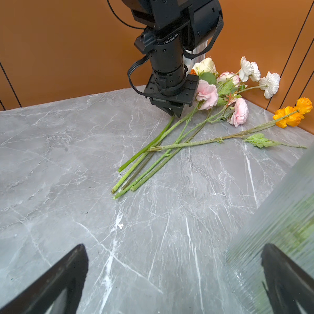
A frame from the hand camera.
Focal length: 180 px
Q1. How far is point (301, 15) from where the picture was taken?
1: 39.8 cm
2: 20.7 cm
A1. 1

Q2. Is it more than 35 cm from the camera to point (69, 212)?
1: No
2: Yes
A2. 1

Q3. What's the z-distance of point (283, 214) from the camera?
1: 6.1 cm
2: 25.3 cm
3: 3.0 cm
4: 12.4 cm
A3. 4

Q4. From where the camera sits, does point (65, 41) lie nearer than point (144, 225)?
1: Yes
2: No
A4. 2

